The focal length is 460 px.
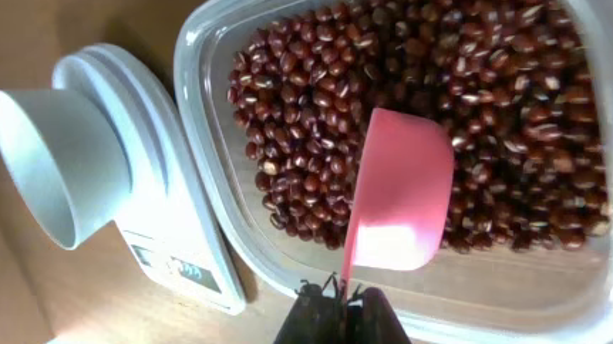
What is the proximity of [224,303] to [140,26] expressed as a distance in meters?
0.220

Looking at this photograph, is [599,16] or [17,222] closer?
[599,16]

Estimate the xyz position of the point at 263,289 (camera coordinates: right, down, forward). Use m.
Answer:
(-0.031, 0.088, 0.361)

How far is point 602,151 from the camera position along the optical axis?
0.386ft

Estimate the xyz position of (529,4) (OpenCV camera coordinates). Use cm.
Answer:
(6.0, -4.5, 11.7)

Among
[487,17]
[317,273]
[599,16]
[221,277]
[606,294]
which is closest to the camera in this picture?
[599,16]

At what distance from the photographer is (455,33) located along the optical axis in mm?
133

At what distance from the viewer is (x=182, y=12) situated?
0.295 meters

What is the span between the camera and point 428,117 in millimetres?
146

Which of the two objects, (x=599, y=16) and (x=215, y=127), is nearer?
(x=599, y=16)

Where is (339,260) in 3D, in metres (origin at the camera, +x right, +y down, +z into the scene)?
(0.013, 0.035, 0.187)

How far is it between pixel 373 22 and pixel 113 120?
24.1cm

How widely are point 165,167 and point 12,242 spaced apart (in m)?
0.863

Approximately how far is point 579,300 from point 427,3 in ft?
0.307

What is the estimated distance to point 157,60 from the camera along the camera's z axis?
340 mm

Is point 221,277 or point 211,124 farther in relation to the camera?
point 221,277

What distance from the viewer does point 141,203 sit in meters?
0.359

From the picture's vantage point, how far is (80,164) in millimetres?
308

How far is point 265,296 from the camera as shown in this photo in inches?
14.35

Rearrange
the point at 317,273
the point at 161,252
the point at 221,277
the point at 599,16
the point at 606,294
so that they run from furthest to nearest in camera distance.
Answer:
the point at 161,252, the point at 221,277, the point at 317,273, the point at 606,294, the point at 599,16

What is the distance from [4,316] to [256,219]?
1092 mm

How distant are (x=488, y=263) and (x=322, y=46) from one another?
0.305ft

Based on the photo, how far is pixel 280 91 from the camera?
17.8 cm
